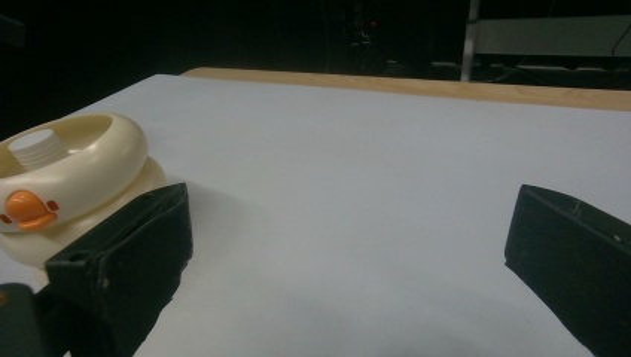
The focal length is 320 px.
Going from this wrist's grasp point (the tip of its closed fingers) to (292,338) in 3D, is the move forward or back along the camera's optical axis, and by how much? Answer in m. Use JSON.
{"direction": "forward", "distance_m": 0.066}

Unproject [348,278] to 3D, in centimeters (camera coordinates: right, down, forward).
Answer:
(2.1, 6.3, 20.3)

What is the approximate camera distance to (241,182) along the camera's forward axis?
30.5 centimetres

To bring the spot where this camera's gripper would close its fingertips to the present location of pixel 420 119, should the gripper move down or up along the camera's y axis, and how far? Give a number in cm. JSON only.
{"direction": "up", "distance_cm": 6.9}

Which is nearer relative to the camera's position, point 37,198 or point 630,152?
point 37,198

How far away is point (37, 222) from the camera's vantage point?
0.169 metres

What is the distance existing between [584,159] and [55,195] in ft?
1.193

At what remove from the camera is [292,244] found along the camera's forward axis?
0.233 metres

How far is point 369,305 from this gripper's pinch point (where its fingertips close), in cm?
10.3

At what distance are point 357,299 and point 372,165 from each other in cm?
13.5

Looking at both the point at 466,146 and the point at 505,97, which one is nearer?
the point at 466,146

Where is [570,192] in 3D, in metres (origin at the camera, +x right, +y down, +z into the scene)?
(0.184, 0.011, 0.231)

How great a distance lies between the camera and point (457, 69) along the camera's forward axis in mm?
1710

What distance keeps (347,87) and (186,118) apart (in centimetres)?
24.0

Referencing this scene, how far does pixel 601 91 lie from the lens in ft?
1.219

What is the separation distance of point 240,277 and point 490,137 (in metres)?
0.253

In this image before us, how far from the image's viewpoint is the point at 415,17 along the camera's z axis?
5.286 feet

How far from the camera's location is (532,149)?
27.8cm

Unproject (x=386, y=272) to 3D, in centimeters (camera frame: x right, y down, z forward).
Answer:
(4.5, 6.0, 20.2)

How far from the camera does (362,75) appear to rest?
1.893 m

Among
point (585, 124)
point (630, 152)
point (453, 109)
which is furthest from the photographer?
point (453, 109)

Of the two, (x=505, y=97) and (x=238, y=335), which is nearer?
(x=238, y=335)

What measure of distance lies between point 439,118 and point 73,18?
31.80 inches

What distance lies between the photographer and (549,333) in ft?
0.523

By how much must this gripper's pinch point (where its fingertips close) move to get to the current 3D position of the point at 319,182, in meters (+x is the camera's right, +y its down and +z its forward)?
(-0.005, -0.003, 0.175)

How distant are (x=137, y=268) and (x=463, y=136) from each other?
310 mm

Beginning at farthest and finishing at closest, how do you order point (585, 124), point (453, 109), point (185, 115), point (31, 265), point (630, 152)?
point (185, 115)
point (453, 109)
point (585, 124)
point (630, 152)
point (31, 265)
